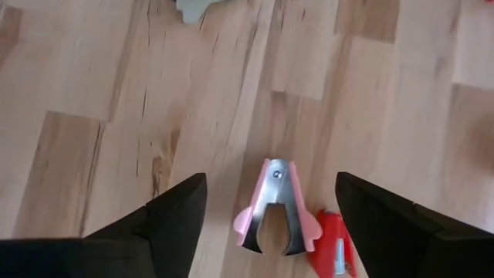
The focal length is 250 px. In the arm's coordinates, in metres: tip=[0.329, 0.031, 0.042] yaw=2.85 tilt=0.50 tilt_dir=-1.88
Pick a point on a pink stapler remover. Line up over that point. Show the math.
Pink stapler remover: at (276, 190)
Spot straight below the gripper: (269, 179)
Gap right in the picture ≈ 0.005 m
Gap up in the picture ≈ -0.006 m
Picture right, in the arm's axes = (cos(yaw), sin(yaw)) = (cos(2.85), sin(2.85)) = (-0.958, 0.287)
Picture up, in the arm's axes = (-sin(yaw), cos(yaw)) = (-0.287, -0.958)
Move = gap right * picture right + gap up * picture up = 0.005 * (-0.958, 0.287) + (-0.006) * (-0.287, -0.958) = (-0.003, 0.007) m
Target = tip + move = (0.329, 0.031) + (-0.003, 0.007) = (0.326, 0.038) m
Distance to move = sqrt((-0.003)^2 + 0.007^2) = 0.008 m
Lined up before moving (within 0.02 m)? 0.008 < 0.02, so yes
